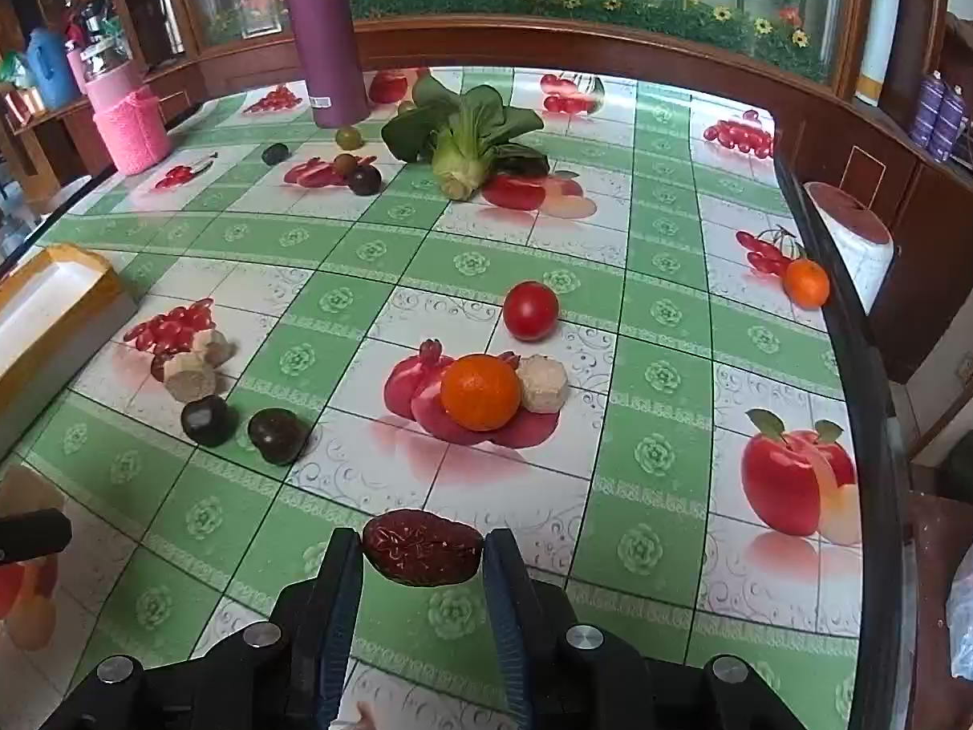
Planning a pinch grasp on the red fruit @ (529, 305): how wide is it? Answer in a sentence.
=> The red fruit @ (529, 305) is roughly 0.029 m across.
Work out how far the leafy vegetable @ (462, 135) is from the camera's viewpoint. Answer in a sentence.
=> Relative to the camera, the leafy vegetable @ (462, 135) sits at a depth of 0.330 m.
